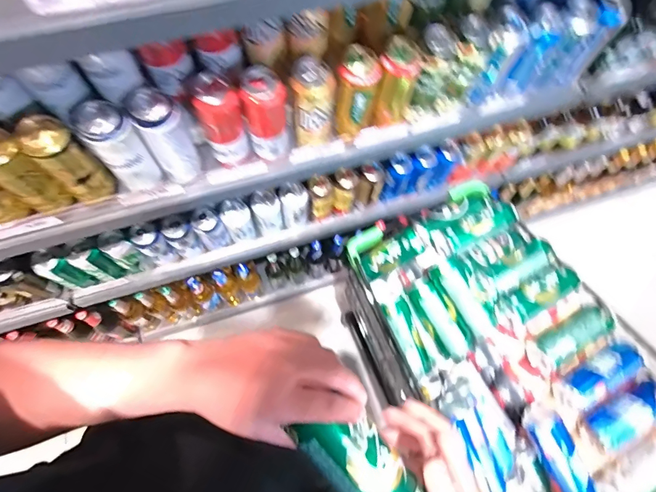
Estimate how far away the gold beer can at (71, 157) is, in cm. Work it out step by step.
Edge pixels: (22, 118), (103, 198)
Actual size ≈ 17.2 cm
Apparent size = sqrt((103 - 22)^2 + (198 - 118)^2) = 114 px
Focal length ≈ 390 px
Depth = focal length * actual size / apparent size = 390 * 17.2 / 114 = 58.8 cm
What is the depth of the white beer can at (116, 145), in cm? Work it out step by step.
Edge pixels: (80, 103), (158, 184)
Actual size ≈ 17.2 cm
Apparent size = sqrt((158 - 80)^2 + (184 - 103)^2) = 112 px
Depth = focal length * actual size / apparent size = 390 * 17.2 / 112 = 59.9 cm
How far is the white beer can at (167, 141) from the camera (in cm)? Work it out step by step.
Edge pixels: (138, 88), (195, 178)
Actual size ≈ 16.9 cm
Apparent size = sqrt((195 - 138)^2 + (178 - 88)^2) = 107 px
Depth = focal length * actual size / apparent size = 390 * 16.9 / 107 = 61.6 cm
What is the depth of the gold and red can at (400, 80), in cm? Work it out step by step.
Edge pixels: (401, 34), (390, 125)
Actual size ≈ 15.5 cm
Apparent size = sqrt((401 - 390)^2 + (125 - 34)^2) = 92 px
Depth = focal length * actual size / apparent size = 390 * 15.5 / 92 = 65.7 cm
